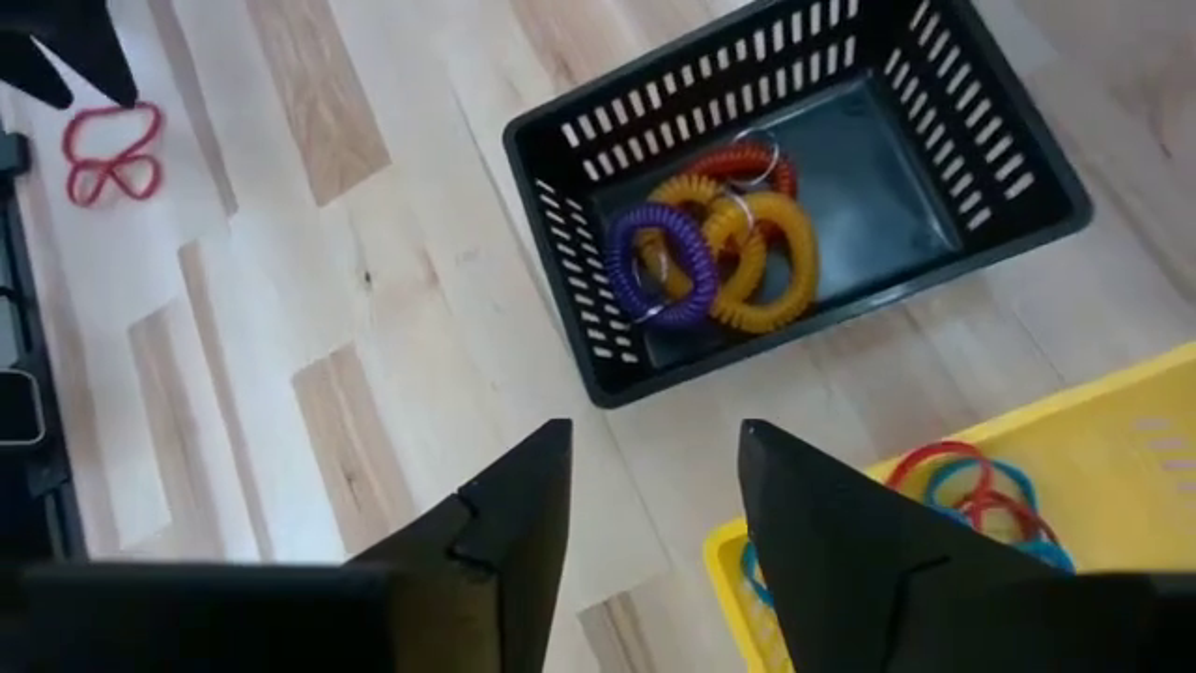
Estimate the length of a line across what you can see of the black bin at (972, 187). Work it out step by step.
Physical size ~ 15.6 cm
Edges: (542, 261), (1016, 78)
Size in pixels = sqrt((1016 - 542)**2 + (261 - 78)**2) = 508 px
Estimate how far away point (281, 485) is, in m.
0.286
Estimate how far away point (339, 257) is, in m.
0.299
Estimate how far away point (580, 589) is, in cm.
24.1
